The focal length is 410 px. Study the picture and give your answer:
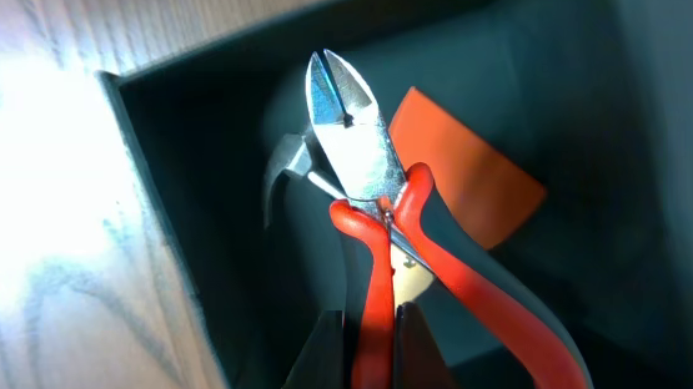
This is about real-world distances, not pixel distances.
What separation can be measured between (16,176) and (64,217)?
30 mm

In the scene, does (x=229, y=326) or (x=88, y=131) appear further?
(x=88, y=131)

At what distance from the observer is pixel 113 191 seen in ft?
0.680

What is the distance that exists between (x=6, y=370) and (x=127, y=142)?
175 millimetres

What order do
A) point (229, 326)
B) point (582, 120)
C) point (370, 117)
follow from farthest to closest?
point (582, 120), point (229, 326), point (370, 117)

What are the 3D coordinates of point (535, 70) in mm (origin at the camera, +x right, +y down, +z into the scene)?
(96, -64, 207)

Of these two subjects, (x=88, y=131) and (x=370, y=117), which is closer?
(x=370, y=117)

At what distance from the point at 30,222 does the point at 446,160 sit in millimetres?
220

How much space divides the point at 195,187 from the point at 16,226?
10.3 centimetres

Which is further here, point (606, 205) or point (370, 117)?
point (606, 205)

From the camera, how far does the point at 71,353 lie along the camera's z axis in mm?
214

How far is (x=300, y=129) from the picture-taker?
0.703 ft

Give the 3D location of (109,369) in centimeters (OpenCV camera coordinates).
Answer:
(-13.0, 9.6, 21.8)

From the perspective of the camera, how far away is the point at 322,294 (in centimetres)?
22.6

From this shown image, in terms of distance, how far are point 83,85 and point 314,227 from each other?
0.138 meters

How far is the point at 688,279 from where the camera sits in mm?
168

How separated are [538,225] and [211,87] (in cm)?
19.3

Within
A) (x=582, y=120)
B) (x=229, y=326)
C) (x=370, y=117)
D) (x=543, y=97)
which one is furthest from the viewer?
(x=543, y=97)

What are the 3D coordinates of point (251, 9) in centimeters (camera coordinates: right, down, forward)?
(-4.9, -9.5, 20.7)

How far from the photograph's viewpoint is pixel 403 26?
0.666 feet

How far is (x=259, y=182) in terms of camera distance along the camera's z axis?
0.214 metres

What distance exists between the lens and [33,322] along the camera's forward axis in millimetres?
210

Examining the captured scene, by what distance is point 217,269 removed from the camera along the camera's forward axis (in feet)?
0.575
